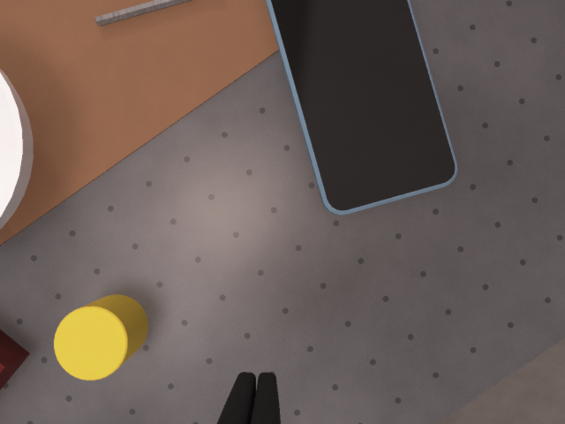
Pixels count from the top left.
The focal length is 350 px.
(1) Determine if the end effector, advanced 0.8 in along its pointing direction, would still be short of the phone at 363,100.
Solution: Yep
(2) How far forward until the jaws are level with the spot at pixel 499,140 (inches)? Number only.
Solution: 2
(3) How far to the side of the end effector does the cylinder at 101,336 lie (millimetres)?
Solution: left: 71
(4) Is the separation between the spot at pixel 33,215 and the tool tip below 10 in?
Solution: Yep
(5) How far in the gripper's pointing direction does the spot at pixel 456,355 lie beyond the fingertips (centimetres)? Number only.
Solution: 5
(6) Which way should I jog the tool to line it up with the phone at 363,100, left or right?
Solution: right
